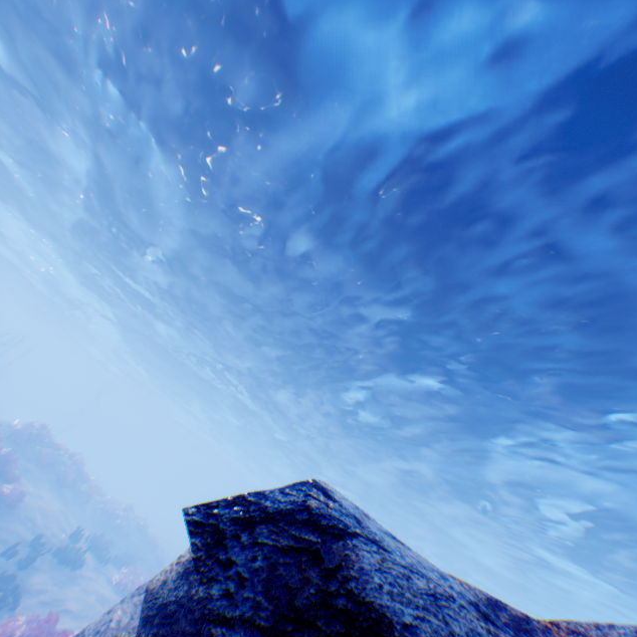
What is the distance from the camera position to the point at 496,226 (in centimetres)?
787

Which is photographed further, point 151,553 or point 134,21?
point 151,553

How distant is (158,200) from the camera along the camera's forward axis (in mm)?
13970

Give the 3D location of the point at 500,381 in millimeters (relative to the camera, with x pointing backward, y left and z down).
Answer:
(-11572, -6582, 2268)

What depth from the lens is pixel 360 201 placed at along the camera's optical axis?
9.22m

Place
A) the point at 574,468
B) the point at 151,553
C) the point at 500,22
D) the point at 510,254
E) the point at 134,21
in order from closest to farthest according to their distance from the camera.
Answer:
the point at 500,22
the point at 510,254
the point at 134,21
the point at 574,468
the point at 151,553

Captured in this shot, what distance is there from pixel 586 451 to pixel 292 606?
49.6ft

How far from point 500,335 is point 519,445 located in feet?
22.2

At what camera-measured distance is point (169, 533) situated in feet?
127

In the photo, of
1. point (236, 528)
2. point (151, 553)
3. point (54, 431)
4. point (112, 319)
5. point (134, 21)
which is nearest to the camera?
point (236, 528)

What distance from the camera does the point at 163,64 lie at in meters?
9.20

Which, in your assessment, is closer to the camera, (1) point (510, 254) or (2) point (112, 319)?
(1) point (510, 254)

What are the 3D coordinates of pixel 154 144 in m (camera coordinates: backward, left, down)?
(-11.65, 5.93, -6.29)

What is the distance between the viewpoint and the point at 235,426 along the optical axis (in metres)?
39.4

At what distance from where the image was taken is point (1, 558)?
485 inches

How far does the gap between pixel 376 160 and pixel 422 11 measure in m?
2.82

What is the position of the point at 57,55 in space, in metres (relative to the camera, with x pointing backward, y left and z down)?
(-10.91, 8.80, -8.87)

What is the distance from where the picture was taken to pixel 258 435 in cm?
3673

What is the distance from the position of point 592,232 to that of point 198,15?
1044cm

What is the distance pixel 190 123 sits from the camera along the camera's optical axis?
10.2 meters

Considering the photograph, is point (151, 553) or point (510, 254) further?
point (151, 553)

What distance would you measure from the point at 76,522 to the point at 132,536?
661cm

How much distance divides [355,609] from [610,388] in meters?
11.8
